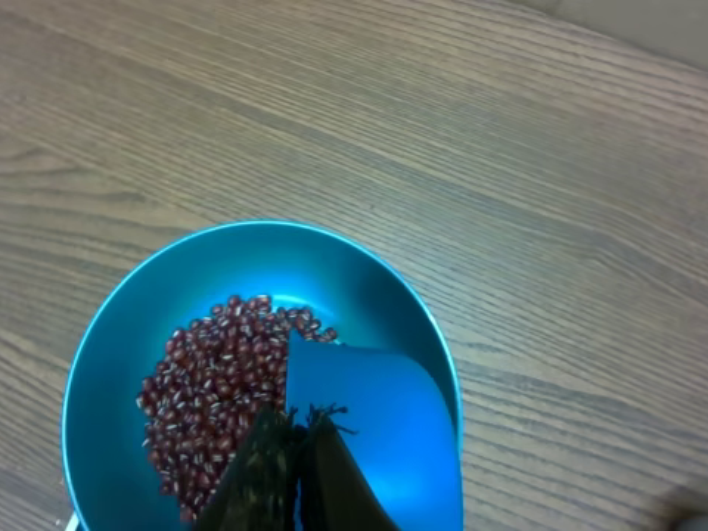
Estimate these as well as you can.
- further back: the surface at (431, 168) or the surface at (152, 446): the surface at (431, 168)
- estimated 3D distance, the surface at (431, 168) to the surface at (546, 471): 205 mm
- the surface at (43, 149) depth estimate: 312 mm
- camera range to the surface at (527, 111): 356 mm
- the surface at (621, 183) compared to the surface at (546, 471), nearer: the surface at (546, 471)
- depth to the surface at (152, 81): 332 mm
